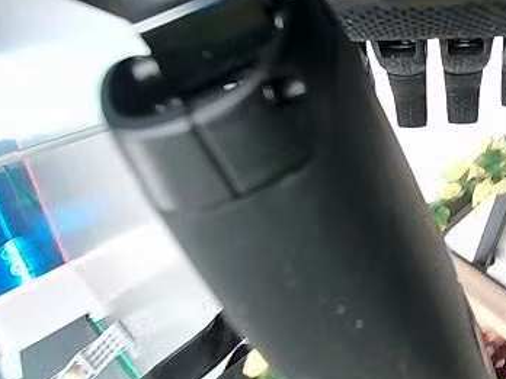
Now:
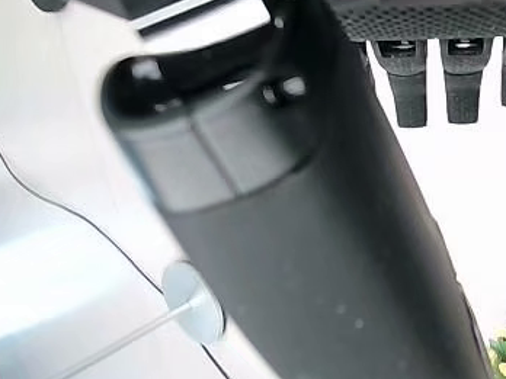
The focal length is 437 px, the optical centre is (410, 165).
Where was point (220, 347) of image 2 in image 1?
hidden
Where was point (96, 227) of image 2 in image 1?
hidden
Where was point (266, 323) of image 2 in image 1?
on the gripper
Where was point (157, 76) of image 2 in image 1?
on the gripper
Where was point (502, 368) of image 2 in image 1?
out of view
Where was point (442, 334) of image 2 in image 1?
on the gripper
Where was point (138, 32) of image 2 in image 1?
on the gripper
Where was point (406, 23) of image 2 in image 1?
on the gripper
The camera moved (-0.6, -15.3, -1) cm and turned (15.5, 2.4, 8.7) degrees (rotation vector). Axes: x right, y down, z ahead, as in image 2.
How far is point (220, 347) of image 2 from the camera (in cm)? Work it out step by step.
In image 1: hidden, so can't triangulate
Depth ≈ 125.0 cm
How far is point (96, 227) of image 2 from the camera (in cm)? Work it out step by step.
In image 1: hidden, so can't triangulate
Depth ≈ 142.7 cm
